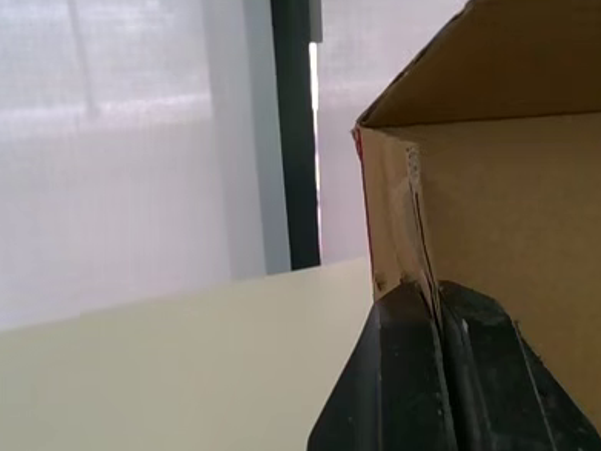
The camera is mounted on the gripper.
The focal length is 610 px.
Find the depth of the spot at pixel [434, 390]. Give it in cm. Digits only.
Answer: 6.6
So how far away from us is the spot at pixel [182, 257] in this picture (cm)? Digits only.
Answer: 67.3
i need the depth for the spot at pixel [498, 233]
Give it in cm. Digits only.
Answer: 11.8
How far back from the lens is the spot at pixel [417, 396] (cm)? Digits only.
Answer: 6.5
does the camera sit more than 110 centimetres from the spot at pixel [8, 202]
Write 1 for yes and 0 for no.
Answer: 0
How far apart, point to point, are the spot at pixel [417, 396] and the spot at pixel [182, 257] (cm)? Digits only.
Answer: 62.3
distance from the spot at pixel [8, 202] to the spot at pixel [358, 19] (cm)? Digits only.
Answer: 38.9
